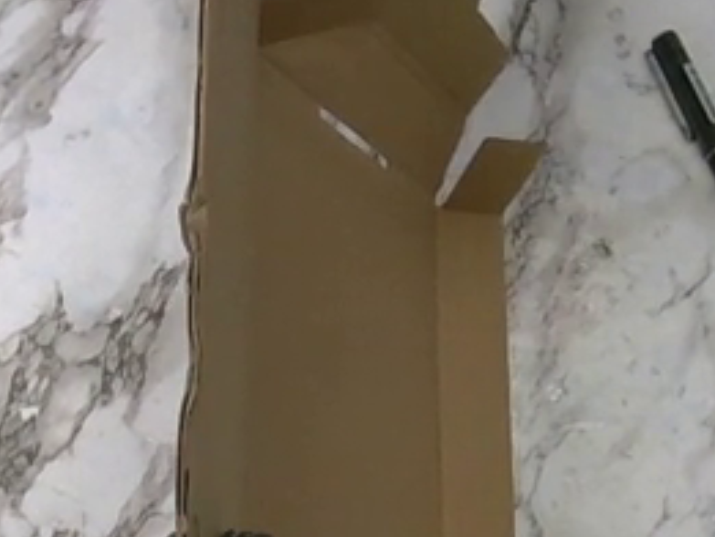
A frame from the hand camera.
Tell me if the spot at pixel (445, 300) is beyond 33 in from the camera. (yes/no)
no
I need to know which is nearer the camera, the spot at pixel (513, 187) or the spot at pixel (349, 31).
the spot at pixel (349, 31)
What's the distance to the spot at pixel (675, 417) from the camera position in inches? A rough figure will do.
16 in
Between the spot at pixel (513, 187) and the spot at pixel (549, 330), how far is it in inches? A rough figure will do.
2 in
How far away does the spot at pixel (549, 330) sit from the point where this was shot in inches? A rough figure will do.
17 in
